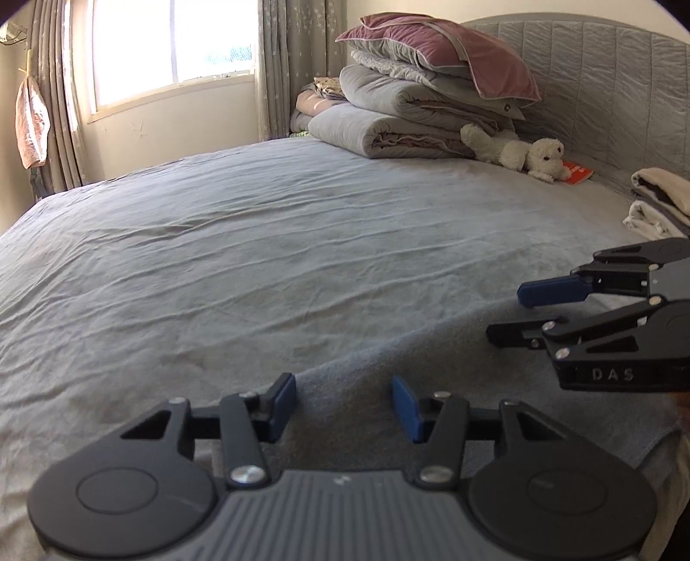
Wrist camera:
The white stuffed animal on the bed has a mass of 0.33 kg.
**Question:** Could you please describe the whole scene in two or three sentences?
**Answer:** A bedroom is seen from a gripper-mounted camera, with a large bed covered in a rumpled grey sheet and a grey cloth lying at its near edge. Folded bedding and pillows are stacked by the padded headboard, next to a white stuffed animal. Black gripper parts with blue tips appear in the foreground and at the right, and a bright window with grey curtains is in the background.

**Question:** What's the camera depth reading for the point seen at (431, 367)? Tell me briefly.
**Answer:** 16.2 centimeters or so.

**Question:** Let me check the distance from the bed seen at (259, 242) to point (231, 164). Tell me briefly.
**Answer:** Roughly 66.4 centimeters.

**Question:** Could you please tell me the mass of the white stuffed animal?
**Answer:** The white stuffed animal has a mass of 0.33 kg.

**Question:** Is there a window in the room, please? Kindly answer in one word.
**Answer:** Yes

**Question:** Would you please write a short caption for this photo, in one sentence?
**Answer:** Black grippers with blue tips reach toward a grey cloth on a neatly lit bedroom's large bed.

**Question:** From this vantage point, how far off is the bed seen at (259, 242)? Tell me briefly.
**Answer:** The depth is 38.7 centimeters.

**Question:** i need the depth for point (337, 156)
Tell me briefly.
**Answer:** 87.6 centimeters or so.

